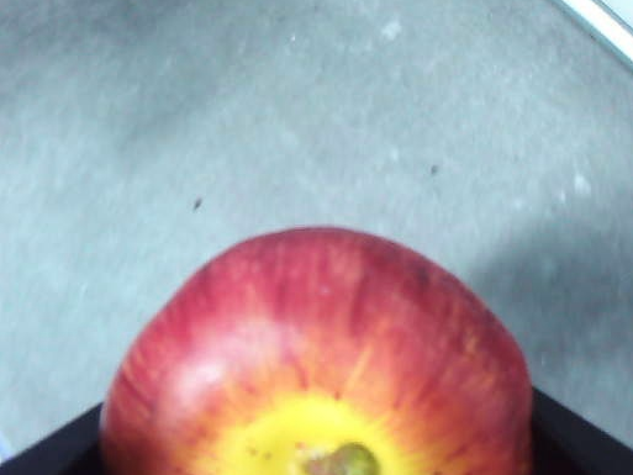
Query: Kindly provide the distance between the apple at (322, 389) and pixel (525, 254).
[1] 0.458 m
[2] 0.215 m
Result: 2
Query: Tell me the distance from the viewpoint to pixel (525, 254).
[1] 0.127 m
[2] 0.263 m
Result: 2
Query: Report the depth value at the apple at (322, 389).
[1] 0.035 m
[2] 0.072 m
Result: 2
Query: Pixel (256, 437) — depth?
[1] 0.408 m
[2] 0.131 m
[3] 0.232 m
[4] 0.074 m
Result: 4
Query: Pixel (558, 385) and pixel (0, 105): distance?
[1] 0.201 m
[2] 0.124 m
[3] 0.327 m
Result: 3
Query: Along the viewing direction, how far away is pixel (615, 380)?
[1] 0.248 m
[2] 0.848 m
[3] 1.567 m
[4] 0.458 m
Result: 1
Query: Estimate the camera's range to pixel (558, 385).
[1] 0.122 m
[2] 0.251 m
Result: 2
